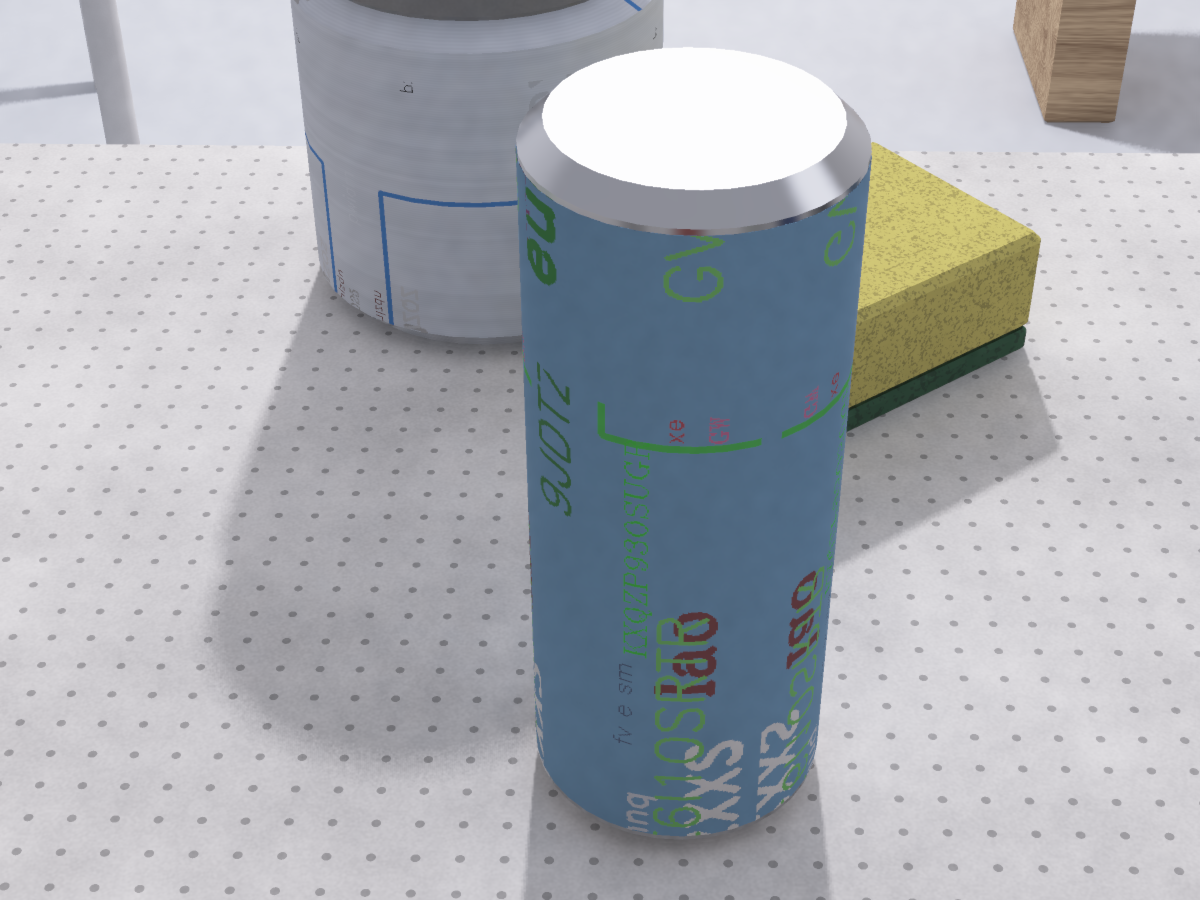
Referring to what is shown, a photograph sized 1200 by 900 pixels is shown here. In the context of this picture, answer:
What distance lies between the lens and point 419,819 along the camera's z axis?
0.35m

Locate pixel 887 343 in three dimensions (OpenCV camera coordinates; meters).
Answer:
(0.066, -0.024, 0.432)

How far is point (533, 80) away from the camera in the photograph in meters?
0.42

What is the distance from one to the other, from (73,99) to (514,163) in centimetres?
164.7

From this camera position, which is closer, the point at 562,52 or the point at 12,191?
the point at 562,52

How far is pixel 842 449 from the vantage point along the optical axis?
30.9 cm

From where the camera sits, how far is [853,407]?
439mm

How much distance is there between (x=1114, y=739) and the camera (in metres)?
0.36

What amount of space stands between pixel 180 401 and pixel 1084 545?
212 millimetres

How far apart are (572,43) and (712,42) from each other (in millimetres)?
1688

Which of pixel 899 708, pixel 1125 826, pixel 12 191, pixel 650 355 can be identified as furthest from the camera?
pixel 12 191

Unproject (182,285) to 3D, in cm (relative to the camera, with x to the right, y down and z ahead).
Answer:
(-10.9, -4.3, 49.3)

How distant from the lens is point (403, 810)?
1.147ft

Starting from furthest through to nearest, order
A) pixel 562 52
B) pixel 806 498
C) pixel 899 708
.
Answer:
pixel 562 52, pixel 899 708, pixel 806 498

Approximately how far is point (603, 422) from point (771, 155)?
0.05m

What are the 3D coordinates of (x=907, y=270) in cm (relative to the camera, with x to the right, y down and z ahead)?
(7.1, -4.1, 43.6)

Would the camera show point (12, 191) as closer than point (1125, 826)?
No

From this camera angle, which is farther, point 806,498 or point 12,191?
point 12,191

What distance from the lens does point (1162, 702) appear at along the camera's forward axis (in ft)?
1.22

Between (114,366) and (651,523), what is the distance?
214 mm

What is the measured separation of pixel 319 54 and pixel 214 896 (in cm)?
19.8

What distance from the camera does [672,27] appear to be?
2098 mm

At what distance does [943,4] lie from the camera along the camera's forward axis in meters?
2.14
